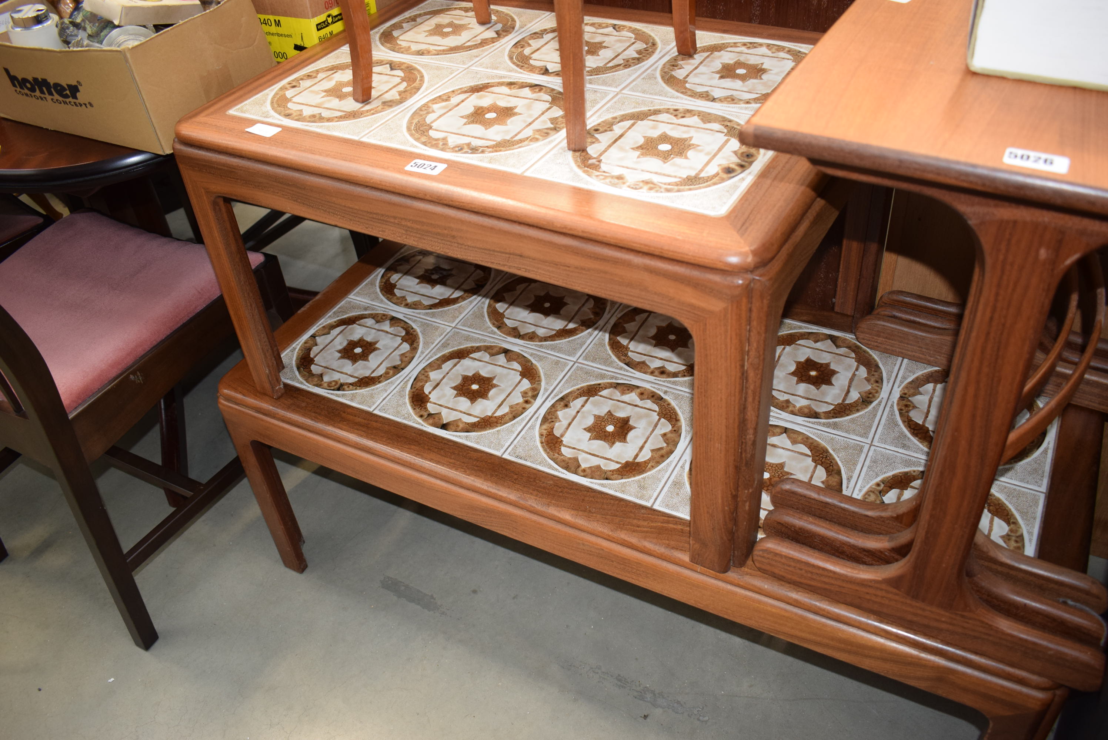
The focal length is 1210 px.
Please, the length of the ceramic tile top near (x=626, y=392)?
781 mm.
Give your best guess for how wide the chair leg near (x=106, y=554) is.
33 mm.
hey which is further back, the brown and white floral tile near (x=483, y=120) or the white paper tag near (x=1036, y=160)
The brown and white floral tile.
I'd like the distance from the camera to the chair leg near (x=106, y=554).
1296 mm.
